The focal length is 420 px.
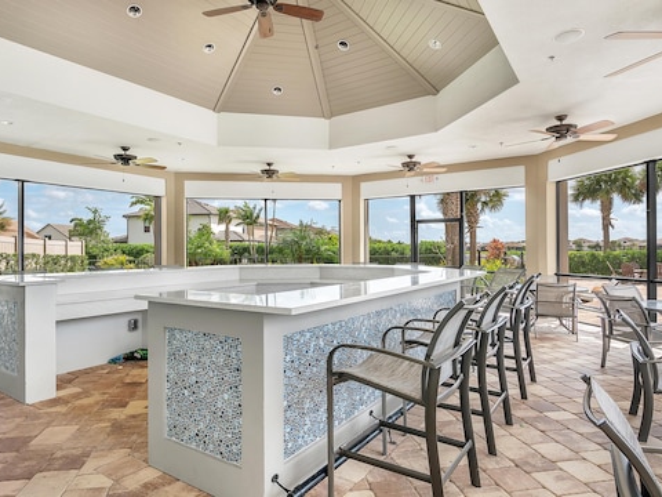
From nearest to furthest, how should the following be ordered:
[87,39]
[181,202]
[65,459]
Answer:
[65,459], [87,39], [181,202]

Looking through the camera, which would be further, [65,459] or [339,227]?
[339,227]

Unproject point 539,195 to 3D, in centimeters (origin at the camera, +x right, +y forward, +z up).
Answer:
(379, 777, 96)

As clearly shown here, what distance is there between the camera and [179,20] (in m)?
4.96

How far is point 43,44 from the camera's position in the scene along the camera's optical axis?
14.6 feet

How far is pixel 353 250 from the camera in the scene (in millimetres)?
9929

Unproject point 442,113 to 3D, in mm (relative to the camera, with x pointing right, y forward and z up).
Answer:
(1562, 6008, 1900)

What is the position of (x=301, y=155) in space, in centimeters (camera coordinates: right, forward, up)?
(-53, 743, 164)

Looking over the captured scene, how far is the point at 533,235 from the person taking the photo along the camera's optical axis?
26.0ft

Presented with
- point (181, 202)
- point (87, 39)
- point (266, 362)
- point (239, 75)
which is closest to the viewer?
point (266, 362)

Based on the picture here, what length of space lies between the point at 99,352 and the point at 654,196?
7242 mm

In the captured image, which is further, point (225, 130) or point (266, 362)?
point (225, 130)

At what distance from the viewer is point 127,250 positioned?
9.15m

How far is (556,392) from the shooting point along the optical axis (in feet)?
11.9

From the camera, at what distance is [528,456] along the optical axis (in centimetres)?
252

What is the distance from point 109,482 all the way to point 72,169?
269 inches

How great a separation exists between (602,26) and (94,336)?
5491 millimetres

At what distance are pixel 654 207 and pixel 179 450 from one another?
657 centimetres

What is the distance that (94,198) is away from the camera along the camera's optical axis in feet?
26.6

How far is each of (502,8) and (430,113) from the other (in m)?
2.99

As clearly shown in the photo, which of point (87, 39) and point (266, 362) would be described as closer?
point (266, 362)

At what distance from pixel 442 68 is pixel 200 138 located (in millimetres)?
3620

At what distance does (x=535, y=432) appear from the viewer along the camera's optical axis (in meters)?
2.84
